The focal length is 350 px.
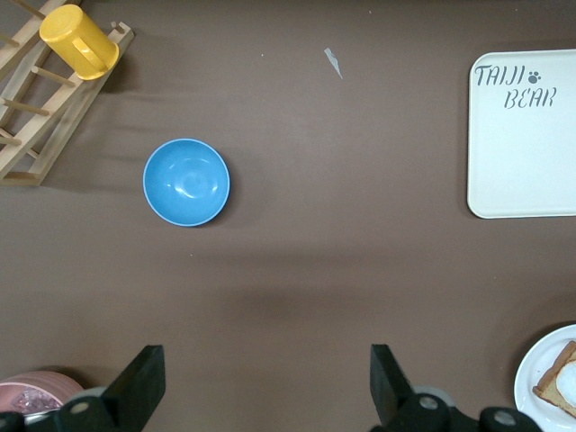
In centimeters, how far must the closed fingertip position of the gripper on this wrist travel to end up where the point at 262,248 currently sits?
43.5

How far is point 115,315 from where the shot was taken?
0.615 meters

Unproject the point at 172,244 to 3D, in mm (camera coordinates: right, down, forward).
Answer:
(-204, 42, 600)

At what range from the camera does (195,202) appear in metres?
0.579

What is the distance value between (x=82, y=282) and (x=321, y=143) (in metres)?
0.482

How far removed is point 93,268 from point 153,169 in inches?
8.63

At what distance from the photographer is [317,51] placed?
56.3 centimetres

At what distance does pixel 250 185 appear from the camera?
0.588 meters

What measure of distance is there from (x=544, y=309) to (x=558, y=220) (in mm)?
154

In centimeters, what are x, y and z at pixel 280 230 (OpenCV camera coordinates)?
(-1.8, 1.8, 59.4)

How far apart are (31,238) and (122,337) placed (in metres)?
0.236

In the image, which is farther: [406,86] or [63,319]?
[63,319]

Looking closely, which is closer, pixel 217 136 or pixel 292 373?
pixel 217 136

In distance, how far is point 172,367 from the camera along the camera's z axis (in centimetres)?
62.2

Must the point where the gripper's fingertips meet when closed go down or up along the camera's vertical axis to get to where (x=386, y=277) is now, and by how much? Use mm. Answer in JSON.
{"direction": "down", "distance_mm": 37}

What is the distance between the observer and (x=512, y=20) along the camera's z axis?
1.815 ft

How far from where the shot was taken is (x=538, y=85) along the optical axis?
1.837 ft

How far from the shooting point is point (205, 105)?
1.887 feet

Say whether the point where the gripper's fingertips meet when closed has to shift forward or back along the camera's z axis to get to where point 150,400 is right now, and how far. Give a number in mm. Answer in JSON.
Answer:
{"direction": "back", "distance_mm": 29}

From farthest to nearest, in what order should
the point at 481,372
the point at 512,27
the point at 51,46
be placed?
the point at 481,372 → the point at 512,27 → the point at 51,46

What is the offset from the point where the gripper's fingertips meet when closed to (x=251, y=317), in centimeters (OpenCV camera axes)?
(-5.9, 10.8, 44.6)

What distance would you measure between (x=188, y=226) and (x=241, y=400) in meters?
0.327

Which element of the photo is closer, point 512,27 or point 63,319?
point 512,27

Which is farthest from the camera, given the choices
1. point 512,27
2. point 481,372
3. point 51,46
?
point 481,372

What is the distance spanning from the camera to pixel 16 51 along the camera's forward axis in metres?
0.522

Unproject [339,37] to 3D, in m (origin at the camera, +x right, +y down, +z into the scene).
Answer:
(0.079, -0.295, 0.561)

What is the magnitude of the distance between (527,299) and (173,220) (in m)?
0.614
